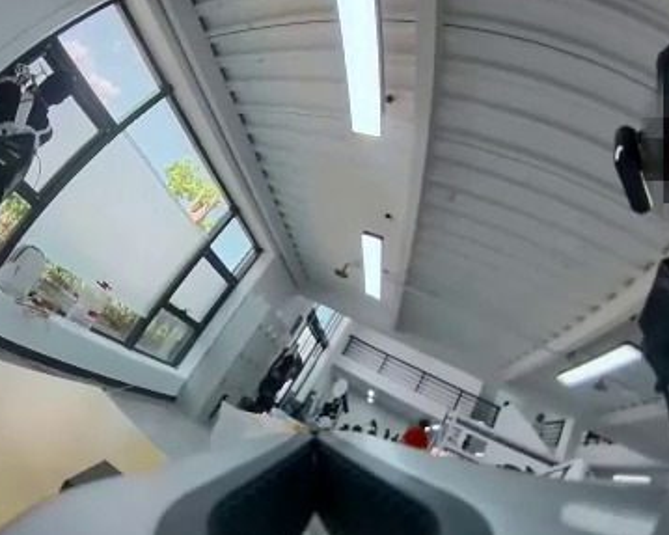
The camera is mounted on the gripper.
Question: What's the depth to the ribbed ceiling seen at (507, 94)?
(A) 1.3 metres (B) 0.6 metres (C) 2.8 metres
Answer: (A) 1.3 metres

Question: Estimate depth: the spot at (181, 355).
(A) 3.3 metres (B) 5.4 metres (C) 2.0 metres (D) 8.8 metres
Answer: (A) 3.3 metres

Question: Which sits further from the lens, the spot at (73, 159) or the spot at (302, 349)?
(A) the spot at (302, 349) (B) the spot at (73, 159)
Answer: (A) the spot at (302, 349)

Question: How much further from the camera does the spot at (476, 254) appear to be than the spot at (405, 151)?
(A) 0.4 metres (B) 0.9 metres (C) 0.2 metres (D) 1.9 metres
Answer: (A) 0.4 metres

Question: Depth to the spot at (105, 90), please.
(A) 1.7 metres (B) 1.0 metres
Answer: (A) 1.7 metres

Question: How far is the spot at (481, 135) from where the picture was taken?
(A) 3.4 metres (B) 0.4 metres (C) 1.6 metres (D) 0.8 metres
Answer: (C) 1.6 metres

